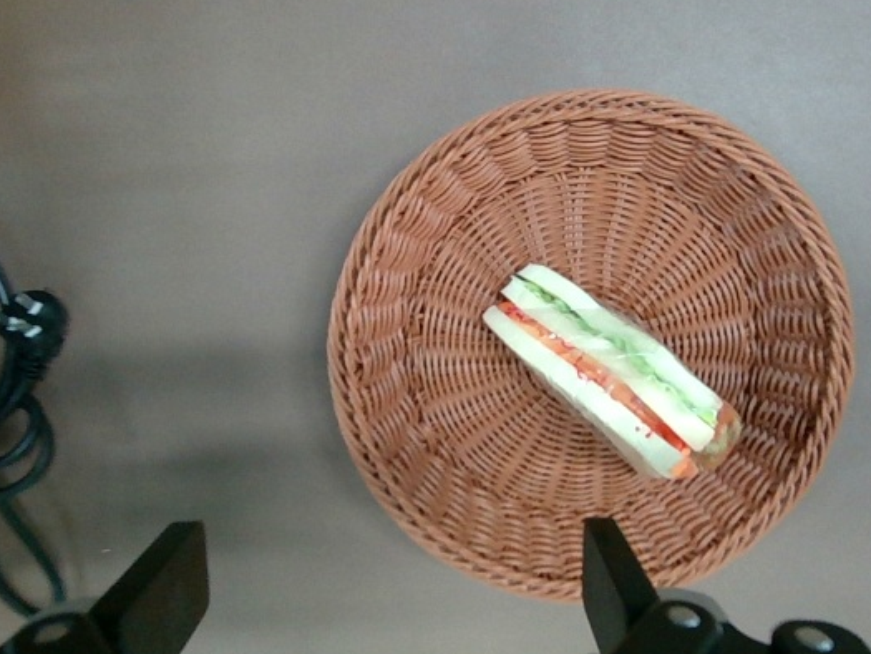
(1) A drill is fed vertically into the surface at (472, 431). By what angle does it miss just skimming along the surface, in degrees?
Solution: 85
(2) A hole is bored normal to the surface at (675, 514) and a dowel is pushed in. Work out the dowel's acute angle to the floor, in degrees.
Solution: 32
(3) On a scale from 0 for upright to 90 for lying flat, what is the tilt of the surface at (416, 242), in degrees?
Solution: 30
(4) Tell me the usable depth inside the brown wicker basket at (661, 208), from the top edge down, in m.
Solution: 0.042
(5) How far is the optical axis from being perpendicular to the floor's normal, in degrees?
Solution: 79
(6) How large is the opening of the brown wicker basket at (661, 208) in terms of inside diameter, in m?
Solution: 0.272
